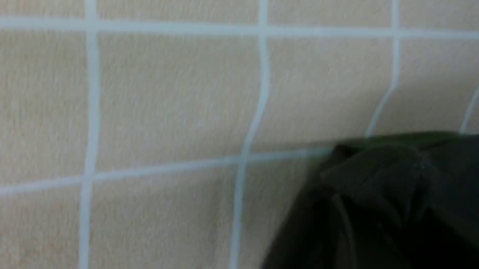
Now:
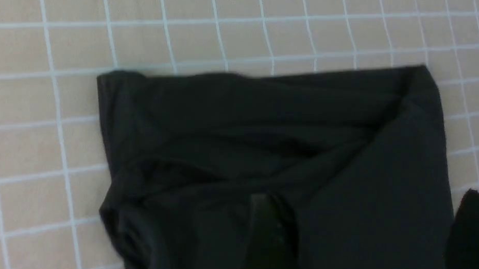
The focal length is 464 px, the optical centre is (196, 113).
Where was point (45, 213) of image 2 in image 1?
out of view
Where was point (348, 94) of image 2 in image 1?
out of view
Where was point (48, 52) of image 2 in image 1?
out of view
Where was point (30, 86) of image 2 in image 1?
[16, 62]
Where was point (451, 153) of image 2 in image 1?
out of view
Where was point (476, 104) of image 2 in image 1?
out of view
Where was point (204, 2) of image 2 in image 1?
out of view
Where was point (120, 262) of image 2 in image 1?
out of view
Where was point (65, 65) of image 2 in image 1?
[129, 8]
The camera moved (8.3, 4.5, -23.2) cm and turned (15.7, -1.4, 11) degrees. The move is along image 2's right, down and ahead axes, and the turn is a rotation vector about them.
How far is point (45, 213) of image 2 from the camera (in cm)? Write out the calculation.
Same point in image 1: out of view, so can't triangulate
Depth ≈ 33.5 cm
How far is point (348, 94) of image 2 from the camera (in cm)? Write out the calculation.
Same point in image 1: out of view, so can't triangulate
Depth ≈ 42.9 cm
